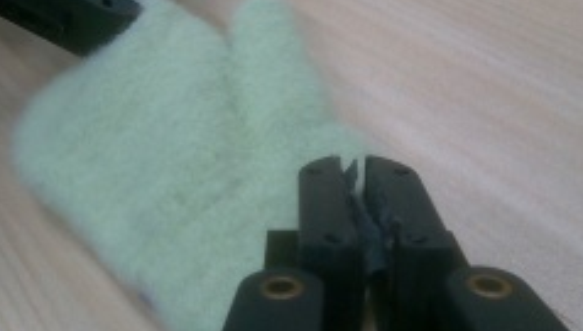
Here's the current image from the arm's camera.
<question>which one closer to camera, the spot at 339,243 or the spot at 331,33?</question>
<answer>The spot at 339,243 is closer.</answer>
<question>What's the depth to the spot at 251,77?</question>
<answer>Its depth is about 12.9 cm.</answer>
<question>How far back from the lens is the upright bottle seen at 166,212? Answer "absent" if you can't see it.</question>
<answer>absent</answer>
